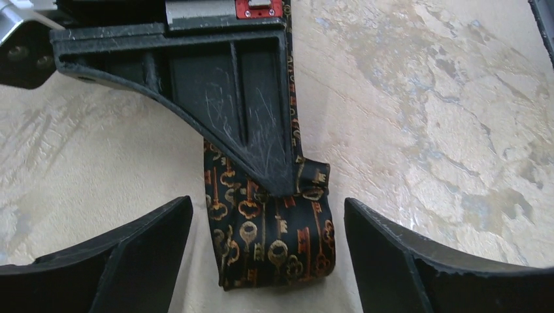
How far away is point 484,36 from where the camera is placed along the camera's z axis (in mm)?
261

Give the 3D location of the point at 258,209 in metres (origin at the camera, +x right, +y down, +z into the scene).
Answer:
(-0.011, 0.026, 0.140)

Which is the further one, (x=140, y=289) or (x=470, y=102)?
(x=470, y=102)

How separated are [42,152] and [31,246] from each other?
0.200ft

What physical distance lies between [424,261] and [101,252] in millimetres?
86

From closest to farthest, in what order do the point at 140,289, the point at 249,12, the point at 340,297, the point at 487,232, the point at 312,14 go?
the point at 140,289, the point at 249,12, the point at 340,297, the point at 487,232, the point at 312,14

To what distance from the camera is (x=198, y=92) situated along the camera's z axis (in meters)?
0.132

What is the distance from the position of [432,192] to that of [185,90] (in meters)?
0.161

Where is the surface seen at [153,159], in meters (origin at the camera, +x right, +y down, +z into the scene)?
(-0.082, 0.001, 0.182)

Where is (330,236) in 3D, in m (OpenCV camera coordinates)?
(0.024, 0.038, 0.137)

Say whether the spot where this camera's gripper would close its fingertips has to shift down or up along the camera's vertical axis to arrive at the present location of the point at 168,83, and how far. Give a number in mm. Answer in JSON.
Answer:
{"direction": "up", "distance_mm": 59}

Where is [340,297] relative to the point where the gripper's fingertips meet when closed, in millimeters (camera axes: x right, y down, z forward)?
(39, 51, 3)

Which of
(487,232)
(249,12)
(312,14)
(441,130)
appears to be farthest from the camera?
(312,14)

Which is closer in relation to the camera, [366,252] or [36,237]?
[366,252]

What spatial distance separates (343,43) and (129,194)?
0.205 metres

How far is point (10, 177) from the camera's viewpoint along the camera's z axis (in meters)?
0.170

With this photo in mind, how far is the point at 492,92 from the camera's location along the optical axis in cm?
22.8

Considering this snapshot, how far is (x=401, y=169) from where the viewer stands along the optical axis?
0.190m

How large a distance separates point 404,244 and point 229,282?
8.4cm

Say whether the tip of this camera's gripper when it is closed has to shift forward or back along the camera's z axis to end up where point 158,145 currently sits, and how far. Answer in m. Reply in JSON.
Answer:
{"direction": "forward", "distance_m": 0.039}

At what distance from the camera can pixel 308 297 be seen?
0.150 m

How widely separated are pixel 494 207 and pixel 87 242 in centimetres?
22.0

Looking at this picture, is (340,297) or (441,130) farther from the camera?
(441,130)

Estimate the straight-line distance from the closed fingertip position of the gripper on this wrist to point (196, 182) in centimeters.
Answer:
5.4

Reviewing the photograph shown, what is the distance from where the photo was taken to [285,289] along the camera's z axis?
151mm

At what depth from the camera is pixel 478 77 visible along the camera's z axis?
0.235 m

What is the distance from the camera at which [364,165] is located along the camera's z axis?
19.0 centimetres
